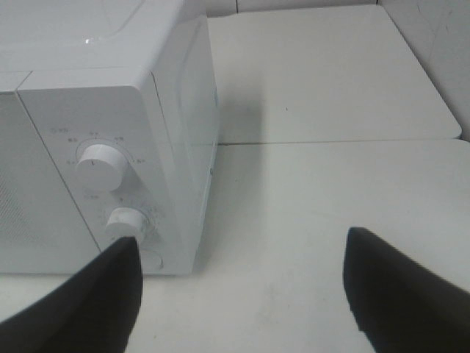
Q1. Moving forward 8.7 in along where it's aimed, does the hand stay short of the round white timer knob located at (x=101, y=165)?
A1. nope

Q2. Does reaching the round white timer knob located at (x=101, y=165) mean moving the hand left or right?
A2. left

